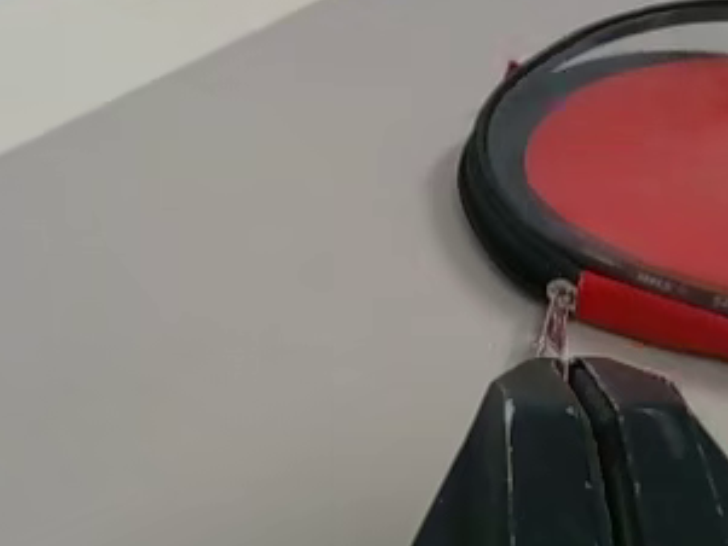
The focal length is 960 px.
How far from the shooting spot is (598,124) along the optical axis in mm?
342

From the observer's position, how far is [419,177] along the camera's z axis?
0.370 meters

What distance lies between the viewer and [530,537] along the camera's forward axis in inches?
2.46

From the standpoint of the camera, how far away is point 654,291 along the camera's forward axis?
0.256 meters

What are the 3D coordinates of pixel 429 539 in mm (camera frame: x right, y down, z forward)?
(5, 21, 73)

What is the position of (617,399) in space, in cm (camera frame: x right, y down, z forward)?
(2.1, 1.0, 7.6)

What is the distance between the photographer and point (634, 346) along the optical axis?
26.2 cm

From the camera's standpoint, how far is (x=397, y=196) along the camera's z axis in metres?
0.361

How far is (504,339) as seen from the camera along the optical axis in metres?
0.287

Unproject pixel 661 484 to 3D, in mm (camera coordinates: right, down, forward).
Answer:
(21, 15, 66)

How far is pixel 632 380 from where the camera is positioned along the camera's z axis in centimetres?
8.2

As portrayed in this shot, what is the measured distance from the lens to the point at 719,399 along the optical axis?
0.244m
